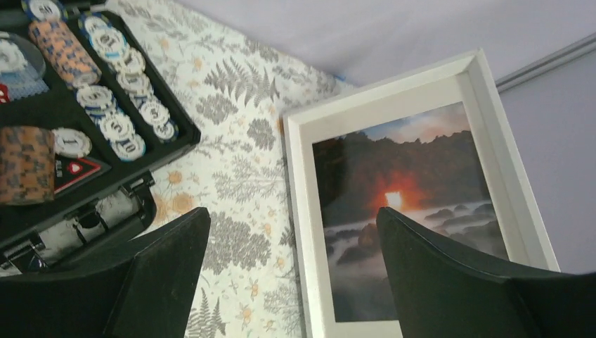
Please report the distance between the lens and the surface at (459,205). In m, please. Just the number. 0.430
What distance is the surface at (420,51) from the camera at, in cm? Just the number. 67.7
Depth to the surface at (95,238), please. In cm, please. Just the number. 33.7
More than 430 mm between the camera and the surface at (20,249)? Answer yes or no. no
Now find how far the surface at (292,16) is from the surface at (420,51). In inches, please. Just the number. 12.1
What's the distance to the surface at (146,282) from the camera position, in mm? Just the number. 86
